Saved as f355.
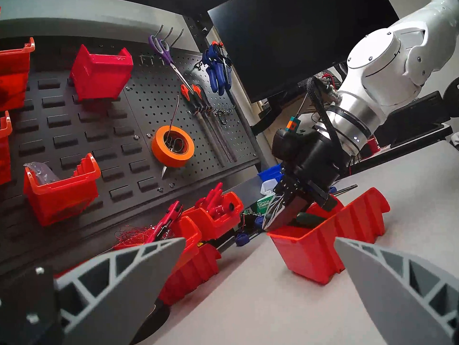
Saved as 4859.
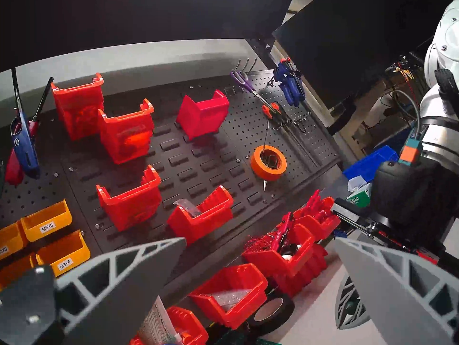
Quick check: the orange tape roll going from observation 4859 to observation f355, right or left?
Left

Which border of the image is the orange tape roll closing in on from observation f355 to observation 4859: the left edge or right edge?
Right edge

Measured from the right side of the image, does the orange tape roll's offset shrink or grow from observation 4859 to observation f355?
Grow

